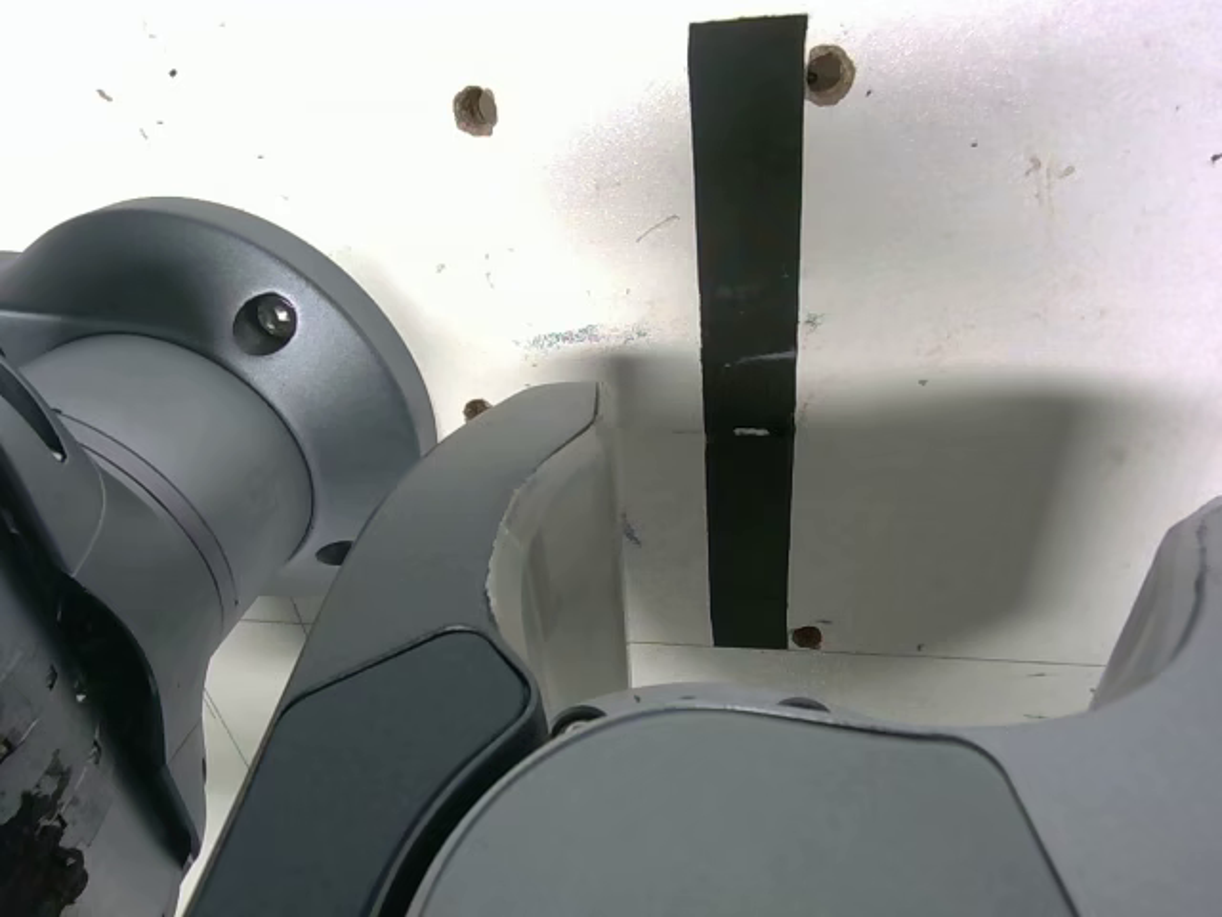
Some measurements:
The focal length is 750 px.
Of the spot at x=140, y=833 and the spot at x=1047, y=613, the spot at x=140, y=833 is higher.
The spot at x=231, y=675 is 0 millimeters above the table.
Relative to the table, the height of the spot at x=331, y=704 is 107 millimeters.
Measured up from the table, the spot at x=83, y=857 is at 100 millimeters.
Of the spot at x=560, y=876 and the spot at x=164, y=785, the spot at x=164, y=785 is lower.
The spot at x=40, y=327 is 26 millimeters above the table.
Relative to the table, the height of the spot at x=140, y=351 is 28 millimeters.
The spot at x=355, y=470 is 17 millimeters above the table.
